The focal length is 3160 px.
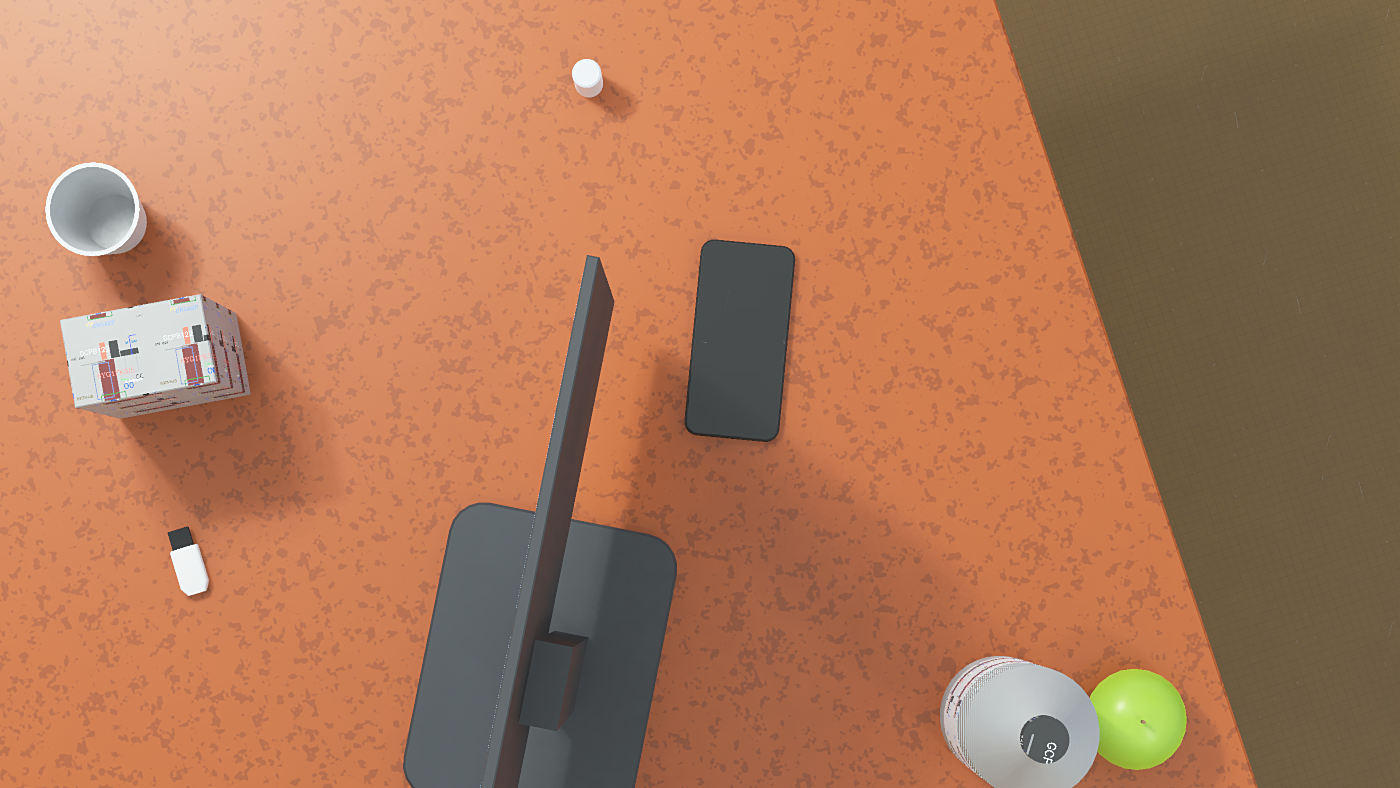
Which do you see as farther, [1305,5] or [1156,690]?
[1305,5]

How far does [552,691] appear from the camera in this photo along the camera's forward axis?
2036 millimetres

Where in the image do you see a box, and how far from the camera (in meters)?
[155, 357], 2.160 meters

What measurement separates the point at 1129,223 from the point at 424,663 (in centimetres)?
117.8

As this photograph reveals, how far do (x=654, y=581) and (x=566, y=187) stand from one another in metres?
0.298

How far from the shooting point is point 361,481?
2.323 meters

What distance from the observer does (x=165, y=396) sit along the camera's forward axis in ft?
7.229

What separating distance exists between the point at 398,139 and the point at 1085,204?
108.2 cm

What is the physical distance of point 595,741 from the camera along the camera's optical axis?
2303mm

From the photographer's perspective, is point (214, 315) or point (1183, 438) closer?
point (214, 315)

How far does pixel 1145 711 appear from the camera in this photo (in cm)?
224.8

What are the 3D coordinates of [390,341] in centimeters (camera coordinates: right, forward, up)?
(-22.8, 232.8, 3.9)

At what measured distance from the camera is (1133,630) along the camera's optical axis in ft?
7.601

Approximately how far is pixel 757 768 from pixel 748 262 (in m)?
0.371

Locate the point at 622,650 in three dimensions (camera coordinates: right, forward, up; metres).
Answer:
(-0.057, 2.306, -0.187)

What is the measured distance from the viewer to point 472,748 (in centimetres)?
230.3

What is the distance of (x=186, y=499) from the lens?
91.43 inches

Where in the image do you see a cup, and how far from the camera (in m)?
(95, 211), 2.330 m

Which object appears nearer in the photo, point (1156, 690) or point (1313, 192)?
point (1156, 690)
